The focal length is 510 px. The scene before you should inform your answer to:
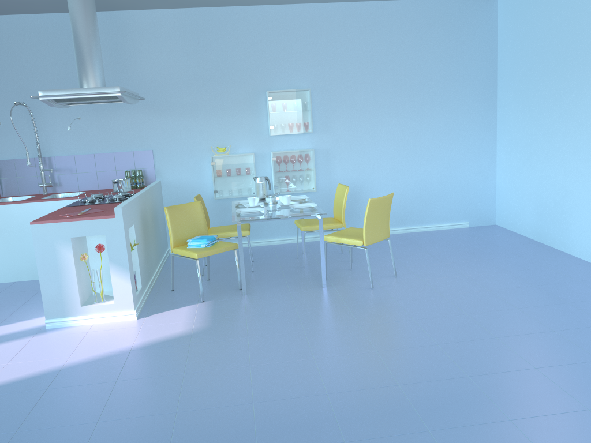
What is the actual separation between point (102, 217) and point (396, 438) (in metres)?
2.39

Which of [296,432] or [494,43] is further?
[494,43]

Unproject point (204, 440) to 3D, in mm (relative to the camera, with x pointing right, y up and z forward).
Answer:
(-381, -914, 2129)

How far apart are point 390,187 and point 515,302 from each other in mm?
2470

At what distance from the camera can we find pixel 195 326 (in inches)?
134

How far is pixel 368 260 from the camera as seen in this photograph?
154 inches

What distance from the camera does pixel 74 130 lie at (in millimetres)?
5201

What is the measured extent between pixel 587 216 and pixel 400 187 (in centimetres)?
197

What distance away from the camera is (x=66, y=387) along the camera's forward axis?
2.67 meters

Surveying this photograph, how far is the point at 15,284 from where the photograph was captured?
470 centimetres

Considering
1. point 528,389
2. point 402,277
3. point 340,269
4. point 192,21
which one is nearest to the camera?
point 528,389

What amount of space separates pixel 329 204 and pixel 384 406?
352cm

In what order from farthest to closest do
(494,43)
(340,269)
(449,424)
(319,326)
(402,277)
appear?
(494,43) > (340,269) > (402,277) > (319,326) > (449,424)

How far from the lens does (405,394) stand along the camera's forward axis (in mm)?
2392

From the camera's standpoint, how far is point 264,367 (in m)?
2.75

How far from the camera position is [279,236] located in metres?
5.65

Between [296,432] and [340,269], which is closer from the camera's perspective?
[296,432]

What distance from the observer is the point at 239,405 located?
239 centimetres

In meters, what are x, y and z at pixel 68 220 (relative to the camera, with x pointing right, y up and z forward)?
(-1.53, 0.01, 3.44)

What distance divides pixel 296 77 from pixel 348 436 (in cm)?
408

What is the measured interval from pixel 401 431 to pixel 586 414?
2.57 feet

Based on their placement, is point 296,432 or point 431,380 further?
point 431,380

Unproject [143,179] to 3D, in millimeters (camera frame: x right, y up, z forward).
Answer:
(-1541, 424, 5185)
